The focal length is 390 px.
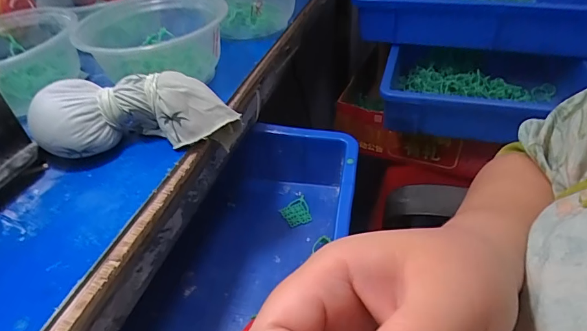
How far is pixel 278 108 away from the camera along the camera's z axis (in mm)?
1094

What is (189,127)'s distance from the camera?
29.2 centimetres

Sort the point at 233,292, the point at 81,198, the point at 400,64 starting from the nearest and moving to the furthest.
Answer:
the point at 81,198
the point at 233,292
the point at 400,64

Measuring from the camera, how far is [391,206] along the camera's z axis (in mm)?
452

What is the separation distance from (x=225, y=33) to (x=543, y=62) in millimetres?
532

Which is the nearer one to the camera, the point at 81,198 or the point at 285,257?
the point at 81,198

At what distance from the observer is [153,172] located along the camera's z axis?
279 millimetres

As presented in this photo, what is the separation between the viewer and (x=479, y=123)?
53.9cm

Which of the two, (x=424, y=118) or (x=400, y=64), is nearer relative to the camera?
(x=424, y=118)

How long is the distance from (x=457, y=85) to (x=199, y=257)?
18.45 inches

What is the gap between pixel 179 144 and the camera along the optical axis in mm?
293

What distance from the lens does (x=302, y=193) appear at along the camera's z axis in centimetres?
44.5

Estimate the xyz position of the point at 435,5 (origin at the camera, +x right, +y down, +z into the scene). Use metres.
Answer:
(0.213, -0.239, 0.581)

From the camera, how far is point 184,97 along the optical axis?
0.290 meters

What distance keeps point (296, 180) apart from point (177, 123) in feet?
0.633

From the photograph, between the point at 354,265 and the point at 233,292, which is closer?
the point at 354,265

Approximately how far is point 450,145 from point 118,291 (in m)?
0.529

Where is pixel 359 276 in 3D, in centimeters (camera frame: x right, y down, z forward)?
(2.3, 3.8, 13.3)

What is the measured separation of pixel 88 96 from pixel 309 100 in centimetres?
77.0

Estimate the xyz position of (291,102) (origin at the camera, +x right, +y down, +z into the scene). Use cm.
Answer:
(-0.6, -17.0, 105.6)

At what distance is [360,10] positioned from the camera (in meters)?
0.528

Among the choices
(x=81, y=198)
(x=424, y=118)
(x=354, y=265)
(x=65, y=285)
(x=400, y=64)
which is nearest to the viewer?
(x=354, y=265)

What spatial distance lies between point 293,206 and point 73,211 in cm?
22.6
